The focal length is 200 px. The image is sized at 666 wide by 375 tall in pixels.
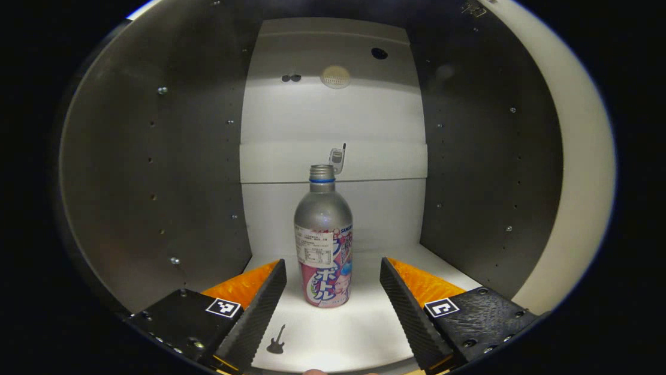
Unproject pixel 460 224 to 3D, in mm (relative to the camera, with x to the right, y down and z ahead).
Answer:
(198, 69, 246)

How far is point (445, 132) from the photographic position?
0.271 m

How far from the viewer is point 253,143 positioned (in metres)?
0.298

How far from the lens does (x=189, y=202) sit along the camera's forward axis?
0.147 metres

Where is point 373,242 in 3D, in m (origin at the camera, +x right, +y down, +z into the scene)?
(0.077, 0.120, 0.352)

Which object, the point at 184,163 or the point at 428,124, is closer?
the point at 184,163

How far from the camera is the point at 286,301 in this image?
20.6 cm

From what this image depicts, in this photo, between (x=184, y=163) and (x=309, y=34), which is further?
(x=309, y=34)

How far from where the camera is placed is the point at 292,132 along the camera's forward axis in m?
0.305

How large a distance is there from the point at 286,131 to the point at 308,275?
249mm

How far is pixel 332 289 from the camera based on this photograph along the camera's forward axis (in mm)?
180

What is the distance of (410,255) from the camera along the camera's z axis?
0.324 m

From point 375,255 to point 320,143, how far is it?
0.251 m

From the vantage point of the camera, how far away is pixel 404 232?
35.7 cm

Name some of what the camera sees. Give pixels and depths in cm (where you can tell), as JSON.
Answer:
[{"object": "shelf", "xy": [345, 332]}, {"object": "cabinet", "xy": [153, 158]}, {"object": "bottle", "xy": [323, 242], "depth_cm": 16.3}]

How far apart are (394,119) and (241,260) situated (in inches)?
15.36

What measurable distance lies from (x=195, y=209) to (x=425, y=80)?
44.2cm
